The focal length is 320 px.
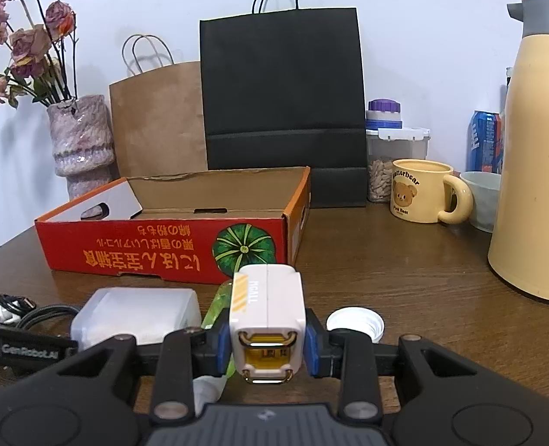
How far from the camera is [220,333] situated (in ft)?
0.35

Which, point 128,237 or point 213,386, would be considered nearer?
point 213,386

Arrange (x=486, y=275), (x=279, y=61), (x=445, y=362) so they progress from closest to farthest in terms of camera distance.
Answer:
(x=445, y=362), (x=486, y=275), (x=279, y=61)

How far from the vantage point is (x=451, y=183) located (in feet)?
1.29

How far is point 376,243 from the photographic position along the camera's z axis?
0.38 meters

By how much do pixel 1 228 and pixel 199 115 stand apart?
78.7cm

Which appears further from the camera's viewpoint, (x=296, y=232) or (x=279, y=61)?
(x=279, y=61)

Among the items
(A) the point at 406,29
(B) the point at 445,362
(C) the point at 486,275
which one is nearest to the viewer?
(B) the point at 445,362

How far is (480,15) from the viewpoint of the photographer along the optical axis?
0.47 metres

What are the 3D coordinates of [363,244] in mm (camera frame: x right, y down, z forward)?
(108, 26, 384)

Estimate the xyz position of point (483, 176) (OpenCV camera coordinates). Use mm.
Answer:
(339, -79, 441)

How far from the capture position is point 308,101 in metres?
0.47

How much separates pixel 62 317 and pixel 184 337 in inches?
10.11

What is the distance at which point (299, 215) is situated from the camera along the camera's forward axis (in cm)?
34.9

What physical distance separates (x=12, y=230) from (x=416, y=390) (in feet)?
3.56

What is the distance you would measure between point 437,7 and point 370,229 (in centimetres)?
49.3

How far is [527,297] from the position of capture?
24.0 cm

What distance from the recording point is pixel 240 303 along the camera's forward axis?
5.08 inches

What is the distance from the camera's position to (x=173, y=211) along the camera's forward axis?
1.801ft

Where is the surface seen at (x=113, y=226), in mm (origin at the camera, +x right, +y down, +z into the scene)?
(-168, 2, 308)

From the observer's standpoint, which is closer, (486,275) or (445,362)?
(445,362)

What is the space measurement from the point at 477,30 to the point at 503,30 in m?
0.07

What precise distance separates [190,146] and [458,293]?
480 millimetres
